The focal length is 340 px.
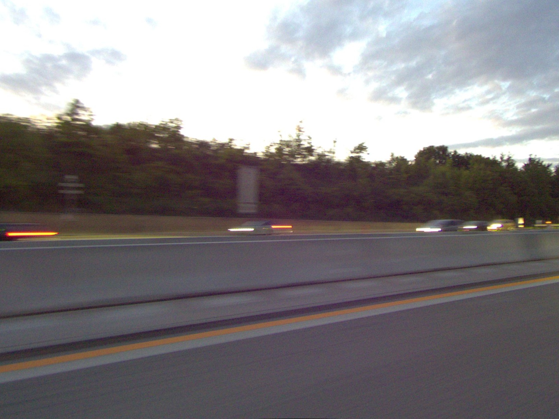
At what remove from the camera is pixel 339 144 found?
5705 cm

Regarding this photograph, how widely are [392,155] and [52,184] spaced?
170 ft

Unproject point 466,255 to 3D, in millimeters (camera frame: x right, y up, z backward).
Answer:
(5044, -1190, -8993)

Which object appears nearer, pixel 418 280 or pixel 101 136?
pixel 418 280

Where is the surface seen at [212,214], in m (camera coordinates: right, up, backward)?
(-6.74, -0.48, -35.61)

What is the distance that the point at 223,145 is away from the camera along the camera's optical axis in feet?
158

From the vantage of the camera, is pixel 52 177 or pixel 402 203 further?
pixel 402 203

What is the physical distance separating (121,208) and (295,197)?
61.5ft

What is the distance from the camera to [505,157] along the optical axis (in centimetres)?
6590

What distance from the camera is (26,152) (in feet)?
103

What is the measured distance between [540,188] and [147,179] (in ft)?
238

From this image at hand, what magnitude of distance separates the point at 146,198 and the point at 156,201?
99cm

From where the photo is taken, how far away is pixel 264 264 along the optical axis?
6288 mm

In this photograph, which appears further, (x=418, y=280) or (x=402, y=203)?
(x=402, y=203)

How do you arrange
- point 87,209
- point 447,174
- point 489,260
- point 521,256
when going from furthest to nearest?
point 447,174
point 87,209
point 521,256
point 489,260

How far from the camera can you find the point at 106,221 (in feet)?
97.4

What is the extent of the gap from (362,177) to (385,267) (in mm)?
47357

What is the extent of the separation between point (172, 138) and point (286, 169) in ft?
45.5

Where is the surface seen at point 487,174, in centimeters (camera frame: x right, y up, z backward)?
(3585, 584, -5734)

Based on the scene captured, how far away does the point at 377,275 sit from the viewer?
23.9 feet

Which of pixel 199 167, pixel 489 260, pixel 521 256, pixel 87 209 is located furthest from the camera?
pixel 199 167

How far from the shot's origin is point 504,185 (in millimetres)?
58553

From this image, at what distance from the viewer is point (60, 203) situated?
30899 millimetres
